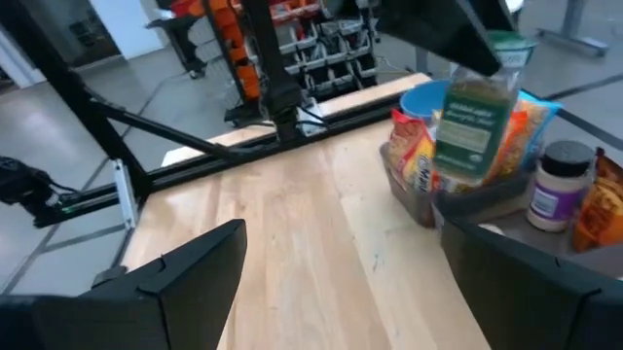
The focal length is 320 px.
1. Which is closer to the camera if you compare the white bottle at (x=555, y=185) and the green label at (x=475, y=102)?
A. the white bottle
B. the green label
B.
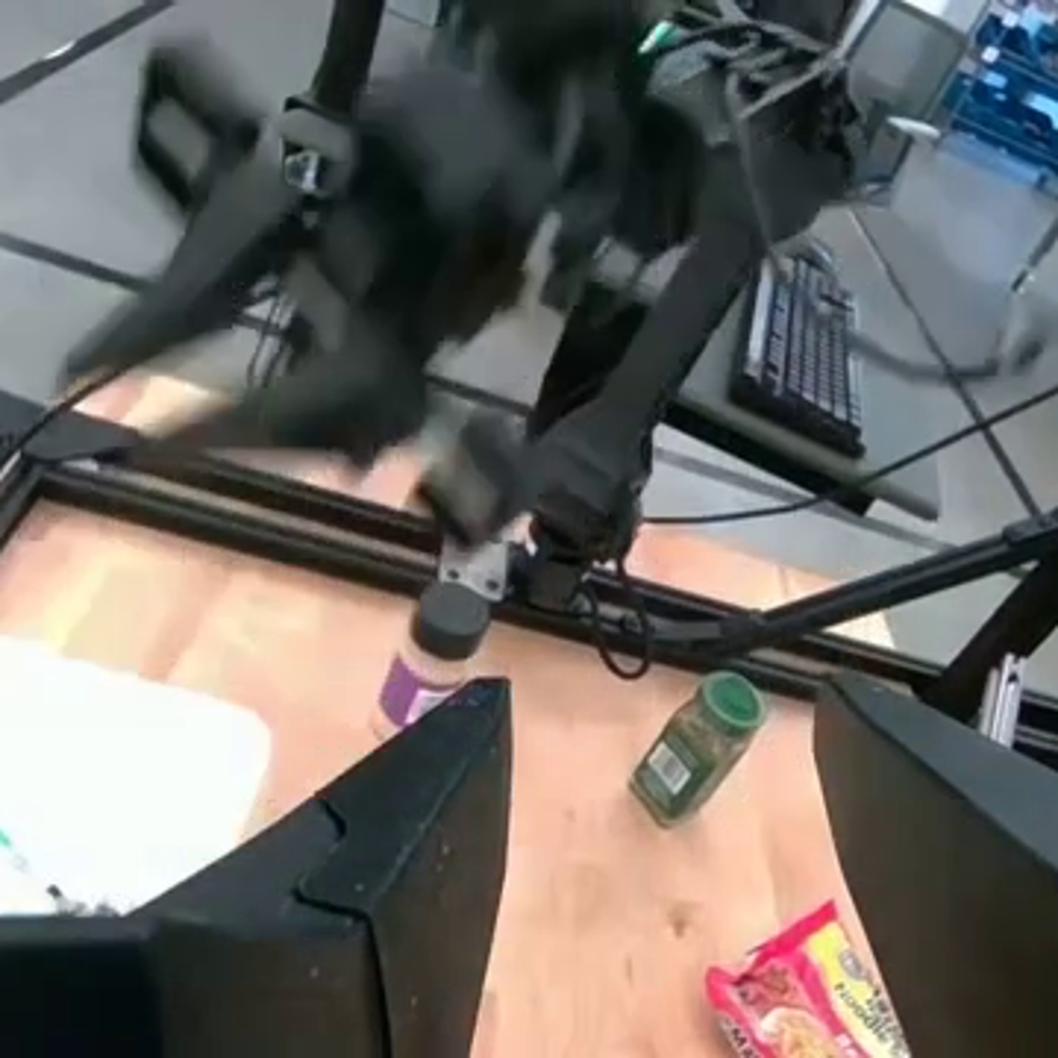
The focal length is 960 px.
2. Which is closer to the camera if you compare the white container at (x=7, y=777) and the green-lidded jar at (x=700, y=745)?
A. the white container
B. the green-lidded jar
A.
